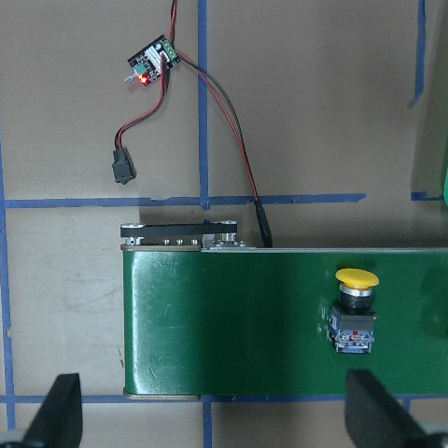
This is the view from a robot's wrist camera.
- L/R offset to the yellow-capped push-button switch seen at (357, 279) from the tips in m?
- right: 0.164 m
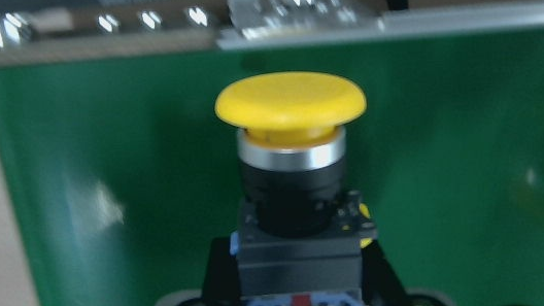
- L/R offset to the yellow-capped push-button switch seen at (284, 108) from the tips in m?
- left: 0.005 m
